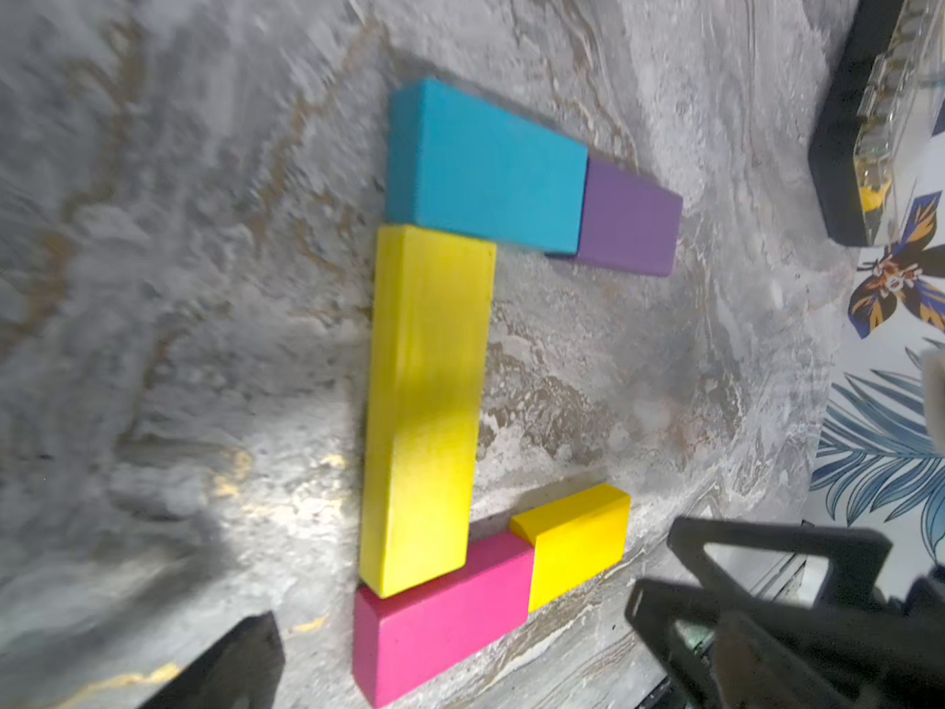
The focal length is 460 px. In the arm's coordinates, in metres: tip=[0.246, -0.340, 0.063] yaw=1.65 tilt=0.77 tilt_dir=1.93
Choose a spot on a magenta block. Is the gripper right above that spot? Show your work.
Magenta block: pixel (421, 630)
Going straight down, the gripper lands at: (399, 558)
Offset right in the picture ≈ 0.005 m
Offset up in the picture ≈ -0.024 m
Picture right, in the arm's axes = (cos(yaw), sin(yaw)) = (cos(1.65), sin(1.65)) = (-0.079, 0.997)
Picture up, in the arm's axes = (-sin(yaw), cos(yaw)) = (-0.997, -0.079)
Move = offset right · picture right + offset up · picture up = 0.005 · (-0.079, 0.997) + (-0.024) · (-0.997, -0.079) = (0.024, 0.007) m
New position = tip + move = (0.246, -0.340) + (0.024, 0.007) = (0.270, -0.333) m
Distance to move = √(0.024² + 0.007²) = 0.025 m
Lined up (within 0.02 m)? 0.025 ≥ 0.02, so no
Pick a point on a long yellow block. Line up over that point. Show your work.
Long yellow block: pixel (435, 268)
Going straight down, the gripper lands at: (399, 558)
Offset right in the picture ≈ 0.015 m
Offset up in the picture ≈ 0.069 m
Picture right, in the arm's axes = (cos(yaw), sin(yaw)) = (cos(1.65), sin(1.65)) = (-0.079, 0.997)
Picture up, in the arm's axes = (-sin(yaw), cos(yaw)) = (-0.997, -0.079)
Move = offset right · picture right + offset up · picture up = 0.015 · (-0.079, 0.997) + 0.069 · (-0.997, -0.079) = (-0.070, 0.010) m
New position = tip + move = (0.246, -0.340) + (-0.070, 0.010) = (0.176, -0.330) m
Distance to move = √((-0.070)² + 0.010²) = 0.071 m
Lined up before moving (within 0.02 m)? 0.071 ≥ 0.02, so no
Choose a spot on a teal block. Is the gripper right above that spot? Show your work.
Teal block: pixel (485, 176)
Going straight down, the gripper lands at: (399, 558)
Offset right in the picture ≈ 0.030 m
Offset up in the picture ≈ 0.090 m
Picture right, in the arm's axes = (cos(yaw), sin(yaw)) = (cos(1.65), sin(1.65)) = (-0.079, 0.997)
Picture up, in the arm's axes = (-sin(yaw), cos(yaw)) = (-0.997, -0.079)
Move = offset right · picture right + offset up · picture up = 0.030 · (-0.079, 0.997) + 0.090 · (-0.997, -0.079) = (-0.092, 0.023) m
New position = tip + move = (0.246, -0.340) + (-0.092, 0.023) = (0.154, -0.317) m
Distance to move = √((-0.092)² + 0.023²) = 0.095 m
Lined up (within 0.02 m)? 0.095 ≥ 0.02, so no
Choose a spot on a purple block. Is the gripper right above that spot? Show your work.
Purple block: pixel (632, 210)
Going straight down, the gripper lands at: (399, 558)
Offset right in the picture ≈ 0.095 m
Offset up in the picture ≈ 0.085 m
Picture right, in the arm's axes = (cos(yaw), sin(yaw)) = (cos(1.65), sin(1.65)) = (-0.079, 0.997)
Picture up, in the arm's axes = (-sin(yaw), cos(yaw)) = (-0.997, -0.079)
Move = offset right · picture right + offset up · picture up = 0.095 · (-0.079, 0.997) + 0.085 · (-0.997, -0.079) = (-0.092, 0.088) m
New position = tip + move = (0.246, -0.340) + (-0.092, 0.088) = (0.154, -0.252) m
Distance to move = √((-0.092)² + 0.088²) = 0.127 m
Lined up (within 0.02 m)? 0.127 ≥ 0.02, so no
